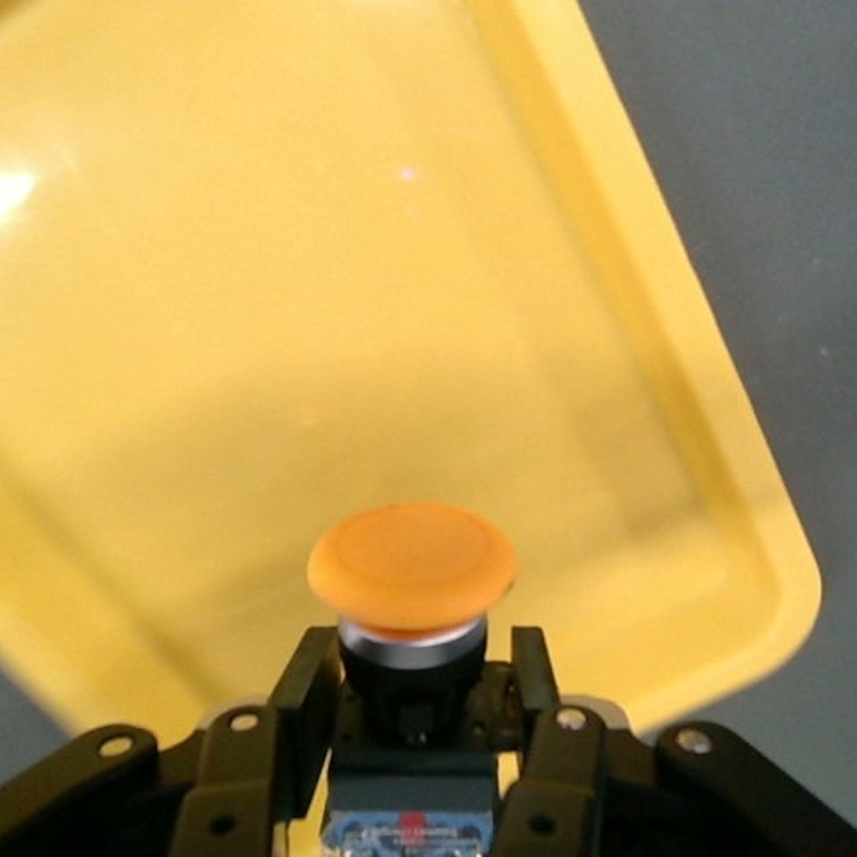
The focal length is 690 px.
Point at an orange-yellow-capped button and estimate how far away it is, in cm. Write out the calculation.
Pixel: (404, 566)
Edges: (307, 566), (515, 566)
Apparent span = 515 − 307 = 208 px
Actual span ≈ 4.1 cm
Depth = focal length × actual span / apparent span = 690 × 4.1 / 208 = 13.6 cm
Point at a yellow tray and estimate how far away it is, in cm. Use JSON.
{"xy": [241, 275], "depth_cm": 22.3}
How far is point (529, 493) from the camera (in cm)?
25.5
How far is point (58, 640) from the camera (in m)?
0.244
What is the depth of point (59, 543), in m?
0.251
